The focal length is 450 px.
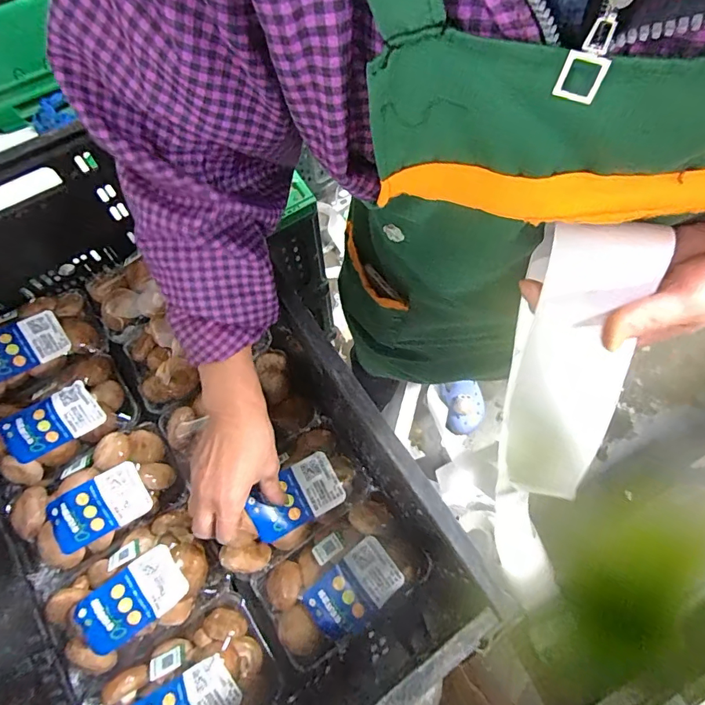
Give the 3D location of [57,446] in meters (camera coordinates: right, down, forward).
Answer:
(-0.346, 0.110, 0.527)

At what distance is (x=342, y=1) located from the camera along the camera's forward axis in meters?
0.172

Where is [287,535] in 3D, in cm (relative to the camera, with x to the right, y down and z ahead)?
(-6.9, 19.5, 47.7)

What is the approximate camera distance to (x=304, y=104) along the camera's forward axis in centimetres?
22.0

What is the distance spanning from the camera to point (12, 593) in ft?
1.549

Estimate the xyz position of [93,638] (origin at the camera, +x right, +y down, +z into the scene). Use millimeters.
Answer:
(-256, 281, 442)

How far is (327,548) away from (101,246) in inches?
19.15

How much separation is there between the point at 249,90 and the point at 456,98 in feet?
0.432

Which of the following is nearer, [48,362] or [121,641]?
[121,641]

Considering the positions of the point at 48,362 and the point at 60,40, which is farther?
the point at 48,362

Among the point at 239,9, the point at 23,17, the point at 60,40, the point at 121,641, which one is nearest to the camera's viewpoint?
the point at 239,9

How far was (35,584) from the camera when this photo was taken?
1.622 feet

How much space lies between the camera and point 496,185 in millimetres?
224

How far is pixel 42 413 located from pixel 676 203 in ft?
2.022

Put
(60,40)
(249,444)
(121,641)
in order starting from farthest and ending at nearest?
(121,641) → (249,444) → (60,40)

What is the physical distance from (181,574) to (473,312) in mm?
408

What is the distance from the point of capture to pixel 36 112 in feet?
2.628

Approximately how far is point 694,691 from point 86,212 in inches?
30.32

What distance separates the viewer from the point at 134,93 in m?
0.261

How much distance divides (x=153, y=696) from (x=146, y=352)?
0.365 m

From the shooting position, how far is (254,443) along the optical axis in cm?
40.6

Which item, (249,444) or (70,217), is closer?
(249,444)

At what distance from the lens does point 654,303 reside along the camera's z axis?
242 millimetres
